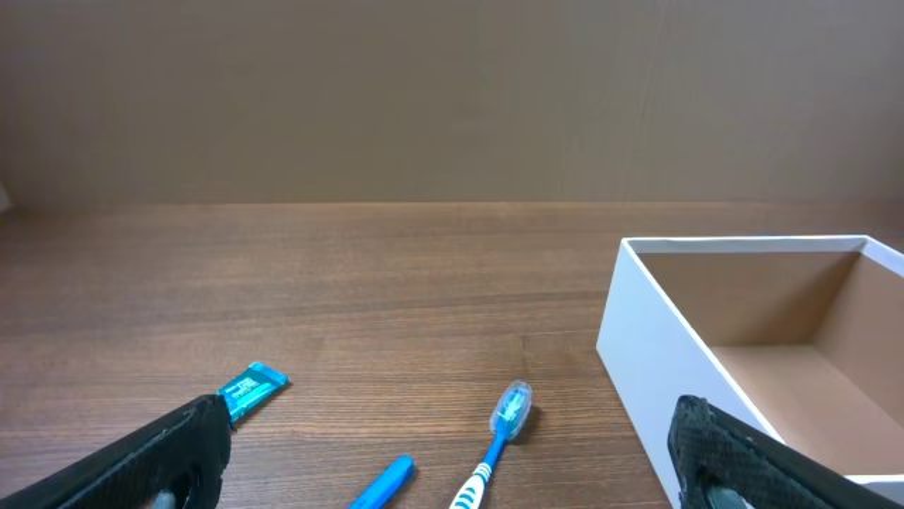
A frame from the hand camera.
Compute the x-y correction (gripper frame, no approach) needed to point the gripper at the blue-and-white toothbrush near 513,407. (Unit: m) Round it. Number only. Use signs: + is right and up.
(+0.04, -0.14)
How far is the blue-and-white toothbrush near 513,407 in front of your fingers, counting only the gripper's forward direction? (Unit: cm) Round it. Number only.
15
